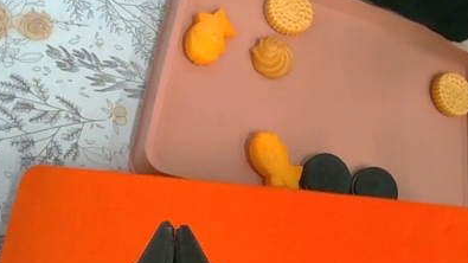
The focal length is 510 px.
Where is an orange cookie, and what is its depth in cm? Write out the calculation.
Position in the image: (288, 13)
Opposite edges: (264, 11), (312, 11)
Span in pixels = 312 - 264 = 48 px
Actual span ~ 4.8 cm
Depth = focal length * actual span / span in pixels = 510 * 4.8 / 48 = 51.0 cm
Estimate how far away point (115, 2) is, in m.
0.467
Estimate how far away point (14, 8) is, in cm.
43.8
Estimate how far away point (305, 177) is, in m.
0.446
